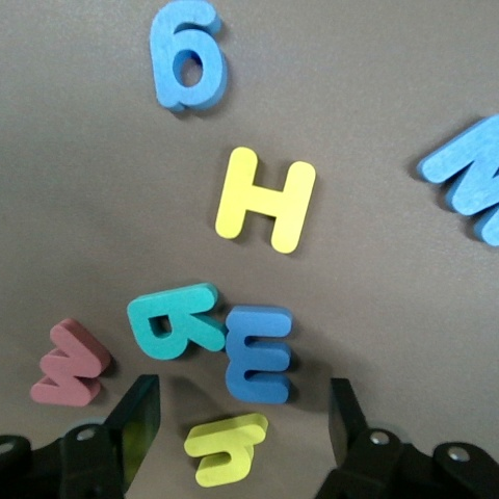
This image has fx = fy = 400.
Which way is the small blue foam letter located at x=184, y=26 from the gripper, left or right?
Left
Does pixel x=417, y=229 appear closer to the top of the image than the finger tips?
Yes
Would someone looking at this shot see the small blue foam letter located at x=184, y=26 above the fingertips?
Yes
